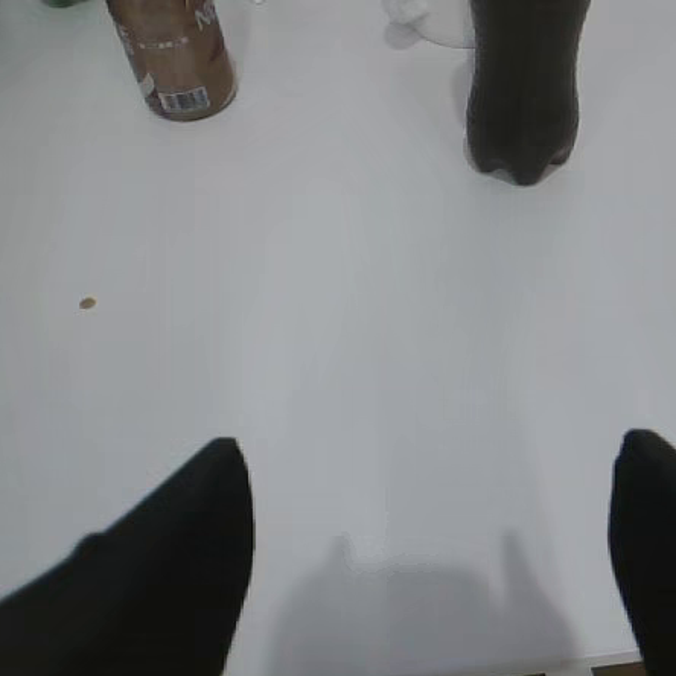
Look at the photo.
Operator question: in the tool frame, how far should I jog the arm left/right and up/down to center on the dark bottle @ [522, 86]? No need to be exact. Right: 5 cm, up: 4 cm.
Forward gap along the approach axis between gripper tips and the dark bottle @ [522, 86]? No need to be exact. ~26 cm.
